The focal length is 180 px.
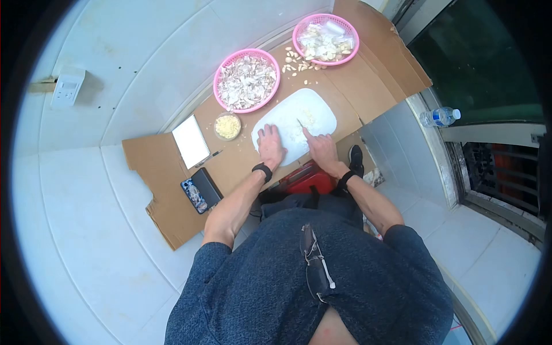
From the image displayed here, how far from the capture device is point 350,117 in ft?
1.999

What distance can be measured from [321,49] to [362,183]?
490 millimetres

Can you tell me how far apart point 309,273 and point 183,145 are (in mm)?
738

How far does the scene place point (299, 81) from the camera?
23.90 inches

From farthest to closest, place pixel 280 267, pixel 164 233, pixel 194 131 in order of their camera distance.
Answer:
pixel 194 131 > pixel 164 233 > pixel 280 267

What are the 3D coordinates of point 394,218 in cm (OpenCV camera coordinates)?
(27.4, 9.8, 35.7)

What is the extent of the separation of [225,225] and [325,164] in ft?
1.187

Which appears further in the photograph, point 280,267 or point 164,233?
point 164,233

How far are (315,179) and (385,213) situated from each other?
62.3 cm

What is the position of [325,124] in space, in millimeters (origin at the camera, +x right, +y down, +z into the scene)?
(161, -197, 614)

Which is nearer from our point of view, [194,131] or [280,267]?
[280,267]

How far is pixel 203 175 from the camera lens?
68.6 centimetres

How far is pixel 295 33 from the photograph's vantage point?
0.510 m

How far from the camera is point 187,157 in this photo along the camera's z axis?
700 mm

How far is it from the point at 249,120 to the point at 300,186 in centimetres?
50.7

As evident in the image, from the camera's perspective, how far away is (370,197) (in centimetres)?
43.2

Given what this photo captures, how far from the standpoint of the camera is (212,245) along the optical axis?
30.2 cm

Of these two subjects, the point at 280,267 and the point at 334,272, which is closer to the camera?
the point at 334,272

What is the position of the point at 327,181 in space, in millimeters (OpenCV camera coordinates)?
(258, 17, 974)

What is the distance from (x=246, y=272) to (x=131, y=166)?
0.575 metres

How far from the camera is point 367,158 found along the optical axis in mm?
1326

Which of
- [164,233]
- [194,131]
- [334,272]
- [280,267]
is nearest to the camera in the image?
[334,272]

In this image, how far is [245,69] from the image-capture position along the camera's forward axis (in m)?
0.544
